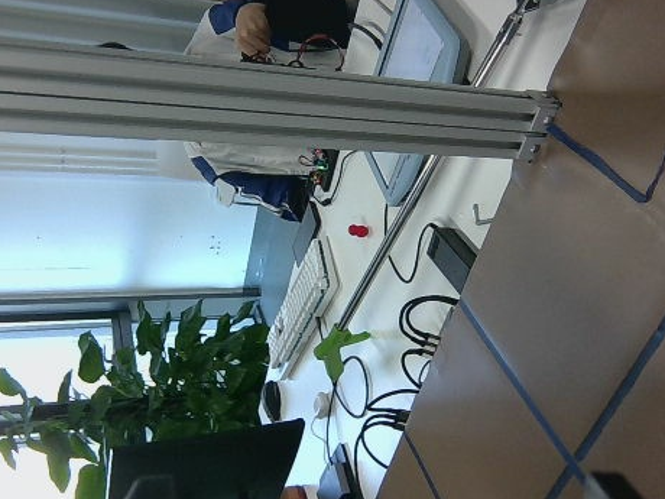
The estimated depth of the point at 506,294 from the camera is 72.3 cm.
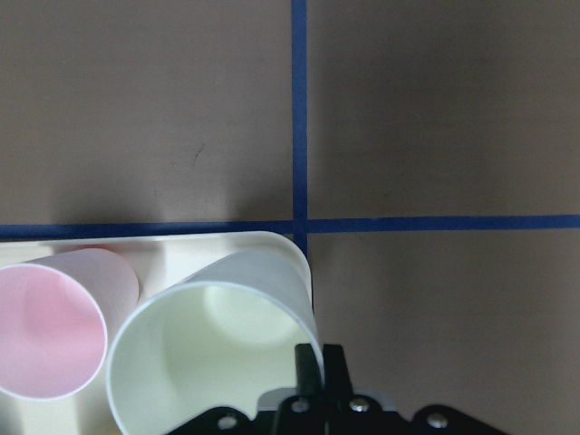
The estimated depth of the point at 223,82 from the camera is 27.9 cm.
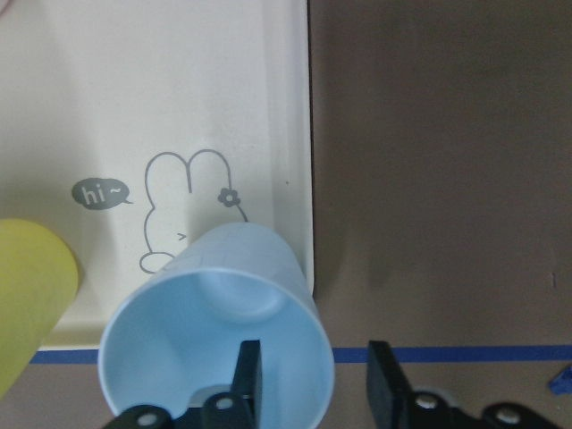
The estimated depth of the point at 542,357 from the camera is 23.1 cm.
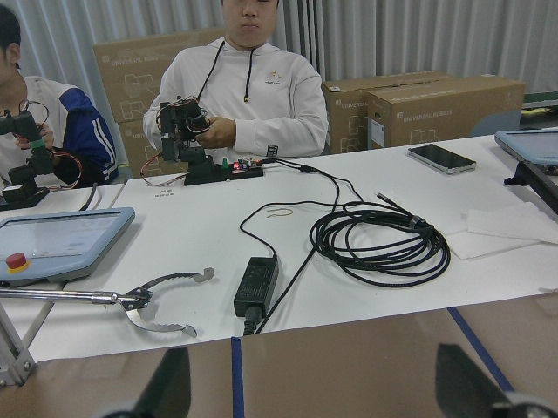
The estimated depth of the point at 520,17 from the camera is 304.8 cm.
